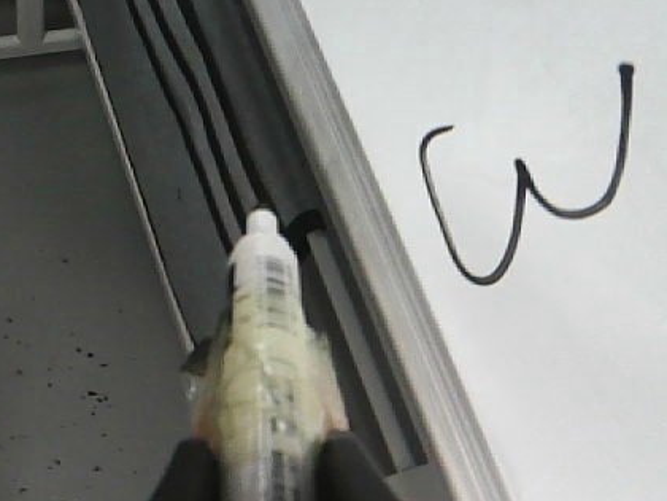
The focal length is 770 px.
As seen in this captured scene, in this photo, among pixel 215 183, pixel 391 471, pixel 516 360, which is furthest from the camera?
pixel 215 183

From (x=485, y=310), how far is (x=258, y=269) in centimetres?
15.2

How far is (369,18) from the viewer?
313 mm

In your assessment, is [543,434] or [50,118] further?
[50,118]

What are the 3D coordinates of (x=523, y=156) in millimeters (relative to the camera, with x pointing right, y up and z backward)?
(65, 32, -277)

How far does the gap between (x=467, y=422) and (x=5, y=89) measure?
1.109 metres

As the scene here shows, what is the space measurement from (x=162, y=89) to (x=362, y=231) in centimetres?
31.7

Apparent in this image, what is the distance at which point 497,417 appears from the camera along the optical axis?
0.278 meters

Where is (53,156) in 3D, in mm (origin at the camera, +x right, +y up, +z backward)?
(-429, 144, -1170)

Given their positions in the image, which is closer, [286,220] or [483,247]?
[483,247]

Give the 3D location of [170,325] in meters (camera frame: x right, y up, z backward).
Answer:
(-0.238, -0.109, -1.118)

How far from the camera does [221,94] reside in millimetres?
478

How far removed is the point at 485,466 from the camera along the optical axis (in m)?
0.277

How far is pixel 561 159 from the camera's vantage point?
27.0 cm

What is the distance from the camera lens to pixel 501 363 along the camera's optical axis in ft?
0.912

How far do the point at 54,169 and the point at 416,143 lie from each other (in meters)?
0.979

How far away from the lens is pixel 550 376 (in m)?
0.268

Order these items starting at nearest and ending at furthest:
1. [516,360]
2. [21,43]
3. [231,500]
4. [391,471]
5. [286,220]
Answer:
[231,500]
[516,360]
[391,471]
[286,220]
[21,43]

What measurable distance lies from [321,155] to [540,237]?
0.093 m

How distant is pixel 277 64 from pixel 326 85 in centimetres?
2.6

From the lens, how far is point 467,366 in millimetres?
284

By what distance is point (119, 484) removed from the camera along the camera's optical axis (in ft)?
3.312

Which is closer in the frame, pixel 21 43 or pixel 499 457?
pixel 499 457
